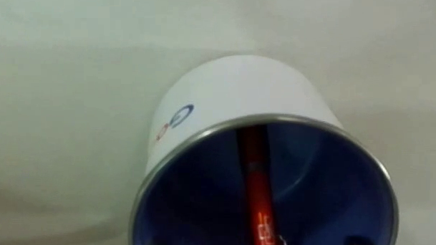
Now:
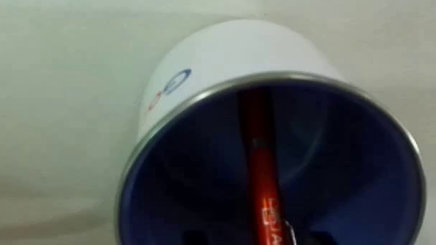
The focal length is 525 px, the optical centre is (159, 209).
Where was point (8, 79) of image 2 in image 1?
[29, 108]
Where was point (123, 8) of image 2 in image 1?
[134, 46]
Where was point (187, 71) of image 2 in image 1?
[190, 106]
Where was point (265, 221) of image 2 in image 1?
[261, 236]
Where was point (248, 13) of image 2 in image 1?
[247, 48]
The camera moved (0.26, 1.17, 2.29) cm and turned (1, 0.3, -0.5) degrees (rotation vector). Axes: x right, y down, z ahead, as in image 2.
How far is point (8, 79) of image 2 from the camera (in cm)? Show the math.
Match in image 1: (29, 108)
Lens distortion: small
With the camera's turn undone = (29, 108) rotated by (-1, -0.3, 0.5) degrees = (27, 116)
Shift in y = 116 - 79 = 37 px
Pixels from centre = 116 - 209 = -93 px
Depth = (focal length * move down - pixels from centre * move ahead) / shift = (525 * 1.17 - (-93) * 2.29) / 37 = (614.25 - (-212.97)) / 37 = 827.22 / 37 = 22.4 cm
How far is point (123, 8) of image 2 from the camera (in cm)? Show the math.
Match in image 1: (134, 46)
Lens distortion: small
With the camera's turn undone = (134, 46) rotated by (-1, -0.3, 0.5) degrees = (133, 56)
Shift in y = 56 - 8 = 48 px
Pixels from centre = 56 - 209 = -153 px
Depth = (focal length * move down - pixels from centre * move ahead) / shift = (525 * 1.17 - (-153) * 2.29) / 48 = (614.25 - (-350.37)) / 48 = 964.62 / 48 = 20.1 cm
